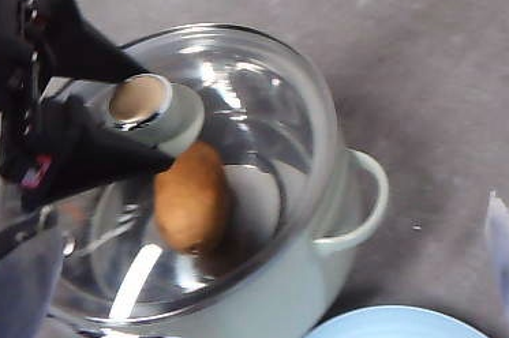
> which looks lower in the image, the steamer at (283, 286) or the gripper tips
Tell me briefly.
In the image, the steamer at (283, 286) appears lower than the gripper tips.
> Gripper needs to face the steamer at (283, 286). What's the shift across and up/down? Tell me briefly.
0.3 centimetres right and 17.2 centimetres down in the gripper's frame.
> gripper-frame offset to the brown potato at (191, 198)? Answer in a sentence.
In gripper coordinates, the offset from the fingertips to the brown potato at (191, 198) is 6.1 centimetres left, 14.3 centimetres down and 26.3 centimetres forward.
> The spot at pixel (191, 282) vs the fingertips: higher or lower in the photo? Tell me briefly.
In the photo, the spot at pixel (191, 282) appears lower than the fingertips.
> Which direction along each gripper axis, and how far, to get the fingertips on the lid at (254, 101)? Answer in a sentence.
The fingertips will meet the lid at (254, 101) after a gripper-frame move of 2.0 centimetres left, 10.6 centimetres down and 35.6 centimetres forward.
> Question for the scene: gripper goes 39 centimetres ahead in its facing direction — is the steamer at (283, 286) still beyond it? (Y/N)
N
